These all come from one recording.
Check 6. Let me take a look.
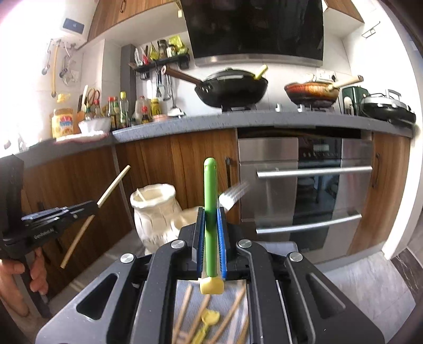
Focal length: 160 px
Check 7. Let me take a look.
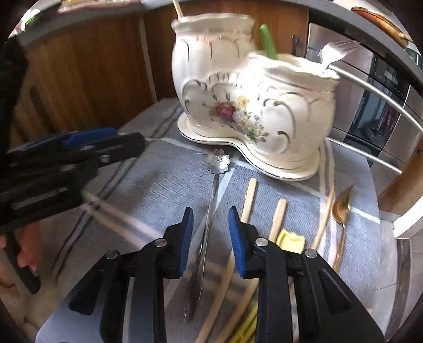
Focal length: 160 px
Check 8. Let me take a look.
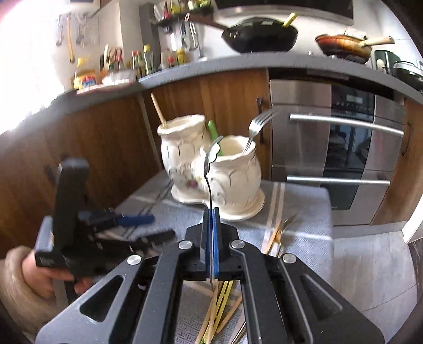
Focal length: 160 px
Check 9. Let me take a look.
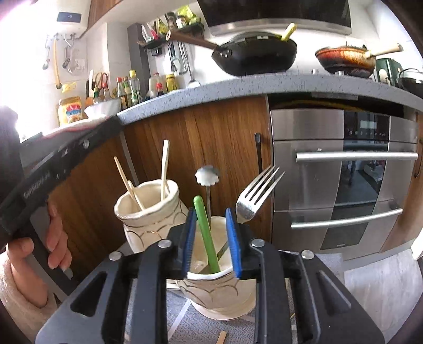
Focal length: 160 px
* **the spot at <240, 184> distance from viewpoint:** 0.451 meters
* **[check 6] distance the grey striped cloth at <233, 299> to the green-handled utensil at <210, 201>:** 0.205 meters
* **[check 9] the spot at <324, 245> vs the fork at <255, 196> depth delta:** 0.303 meters
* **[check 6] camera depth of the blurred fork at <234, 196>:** 0.248 meters
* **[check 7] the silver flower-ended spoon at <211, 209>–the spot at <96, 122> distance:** 0.382 meters
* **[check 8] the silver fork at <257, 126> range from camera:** 0.217 meters
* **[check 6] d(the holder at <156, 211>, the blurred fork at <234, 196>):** 0.125 meters
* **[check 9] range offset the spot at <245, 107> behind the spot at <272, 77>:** 0.073 meters
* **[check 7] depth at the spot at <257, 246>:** 0.074 meters
